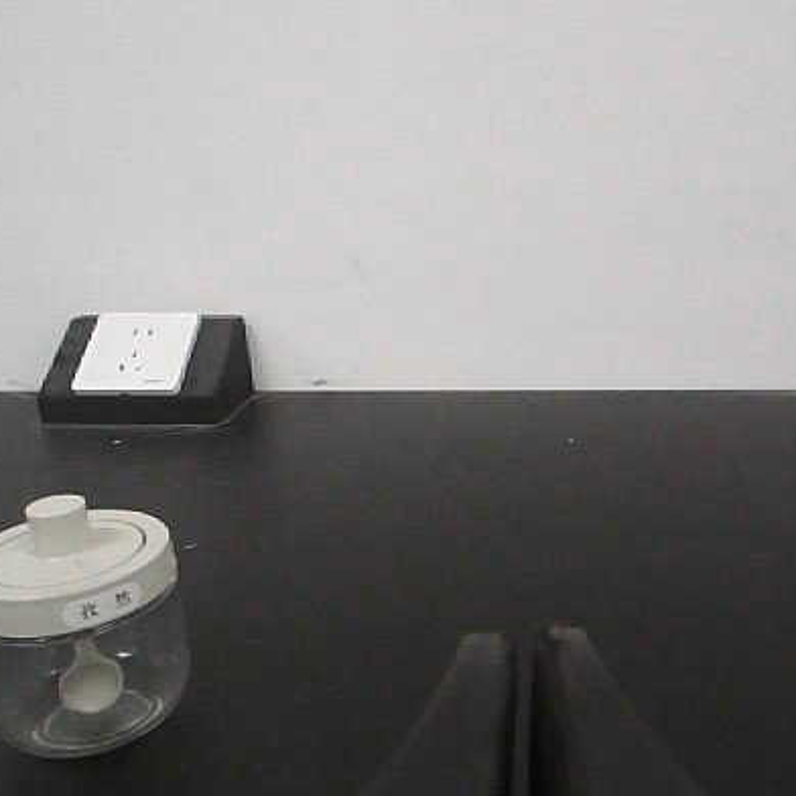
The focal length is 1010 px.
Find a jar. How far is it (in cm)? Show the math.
Location: (72, 630)
Endpoints: (47, 499), (108, 749)
Apparent span = √((108 - 47)² + (749 - 499)²) = 257 px
Physical span ≈ 10.4 cm
Distance = focal length · physical span / apparent span = 1010 · 10.4 / 257 = 40.9 cm
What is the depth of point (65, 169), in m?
0.827
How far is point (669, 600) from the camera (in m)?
0.533
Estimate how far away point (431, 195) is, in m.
0.820
